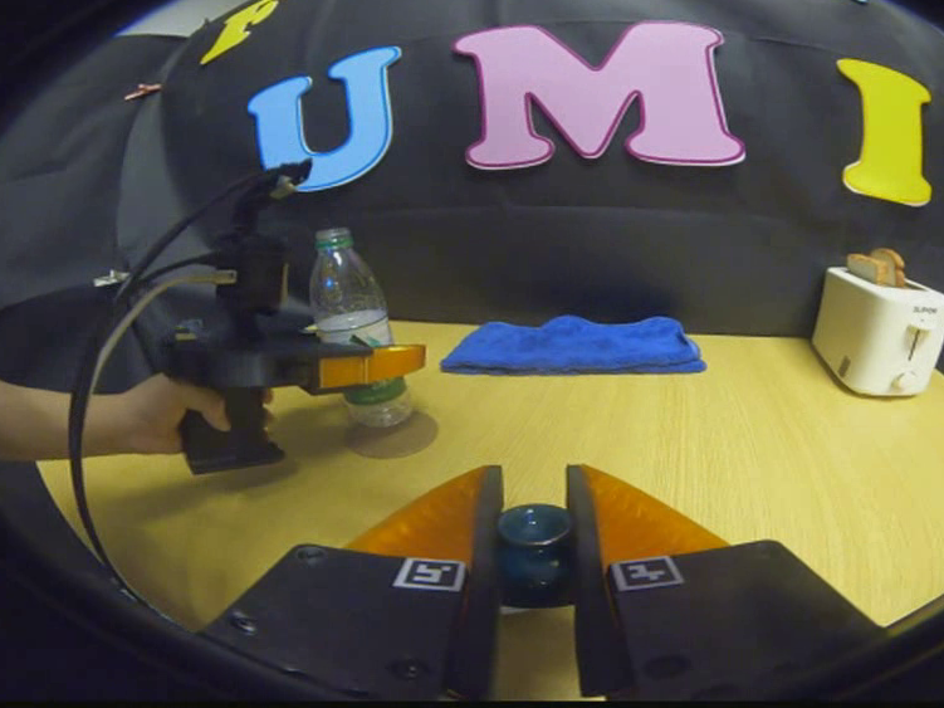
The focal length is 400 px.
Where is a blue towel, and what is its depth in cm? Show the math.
Position in the image: (571, 346)
Edges: (459, 345), (695, 345)
Apparent size = 695 - 459 = 236 px
Real size ≈ 34.2 cm
Depth = focal length × real size / apparent size = 400 × 34.2 / 236 = 58.0 cm
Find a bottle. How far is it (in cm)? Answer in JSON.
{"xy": [347, 296], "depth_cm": 31.1}
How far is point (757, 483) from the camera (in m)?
0.29
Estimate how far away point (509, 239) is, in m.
0.59
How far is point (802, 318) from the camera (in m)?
0.56
